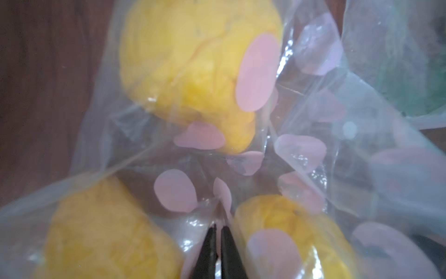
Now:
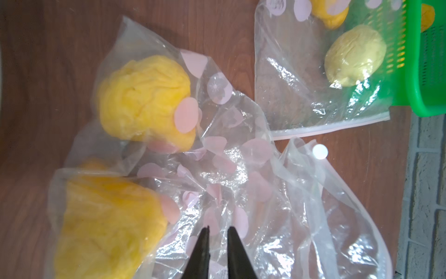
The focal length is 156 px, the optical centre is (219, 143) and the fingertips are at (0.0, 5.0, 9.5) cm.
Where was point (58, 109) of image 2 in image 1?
[66, 66]
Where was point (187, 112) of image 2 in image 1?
[262, 71]
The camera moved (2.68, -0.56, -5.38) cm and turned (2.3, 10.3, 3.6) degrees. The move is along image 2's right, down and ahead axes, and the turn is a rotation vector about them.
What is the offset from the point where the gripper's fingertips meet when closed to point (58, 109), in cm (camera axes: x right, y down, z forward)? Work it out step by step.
Same point in image 1: (66, 66)
Lens distortion: small
Corrected for the turn = (66, 66) rotated by (-2.3, -10.3, -3.6) degrees = (-3, 69)
Parallax in x = -3 - 58 = -61 px
Pixels from centre = -3 - 219 = -222 px
Depth = (focal length · move right - pixels from centre · move ahead) / parallax = (156 · 2.68 - (-222) · (-5.38)) / (-61) = (418.08 - 1194.36) / (-61) = -776.28 / (-61) = 12.7 cm
Right of the camera ≈ -13.2 cm
Down from the camera ≈ -2.6 cm
From the fingertips = (right, down, depth) - fingertips = (-13.2, -2.6, 12.7) - (0.0, 5.0, 9.5) = (-13.2, -7.6, 3.2) cm
Would closing now pinch that exact spot? no
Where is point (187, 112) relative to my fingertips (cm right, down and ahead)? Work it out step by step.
Same point in image 1: (262, 71)
Lens distortion: small
Corrected for the turn = (262, 71) rotated by (-2.3, -10.3, -3.6) degrees = (228, 79)
Parallax in x = 228 - 187 = 41 px
Pixels from centre = 228 - 219 = 9 px
Depth = (focal length · move right - pixels from centre · move ahead) / parallax = (156 · 2.68 - 9 · (-5.38)) / 41 = (418.08 - (-48.42)) / 41 = 466.5 / 41 = 11.4 cm
Right of the camera ≈ -2.4 cm
Down from the camera ≈ -2.1 cm
From the fingertips = (right, down, depth) - fingertips = (-2.4, -2.1, 11.4) - (0.0, 5.0, 9.5) = (-2.4, -7.1, 1.9) cm
Would closing now pinch that exact spot? no
